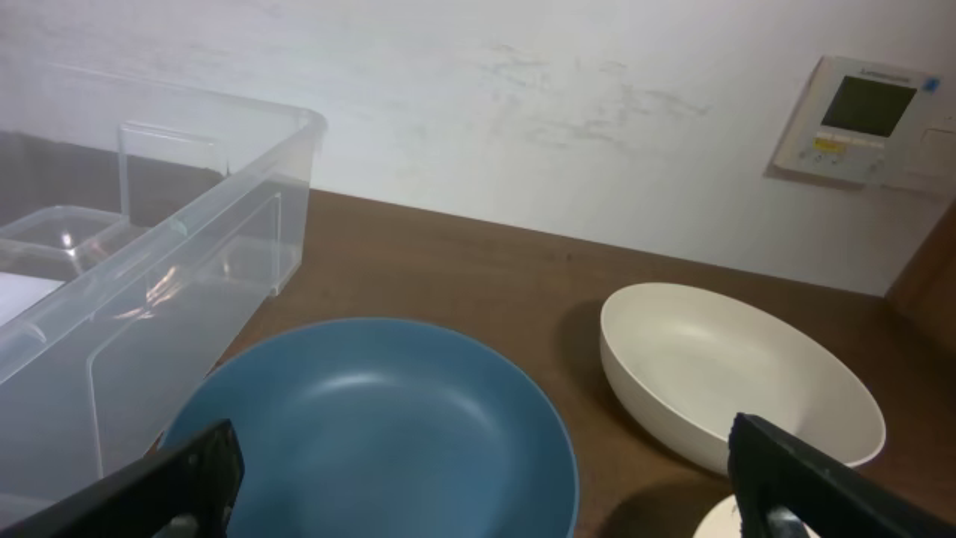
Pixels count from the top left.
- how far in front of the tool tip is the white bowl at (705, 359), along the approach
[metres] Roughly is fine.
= 0.29
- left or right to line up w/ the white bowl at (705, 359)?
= right
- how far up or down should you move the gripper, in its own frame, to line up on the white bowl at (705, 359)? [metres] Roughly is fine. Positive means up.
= -0.18
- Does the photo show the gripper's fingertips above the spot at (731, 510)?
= yes
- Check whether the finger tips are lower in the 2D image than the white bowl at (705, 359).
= yes
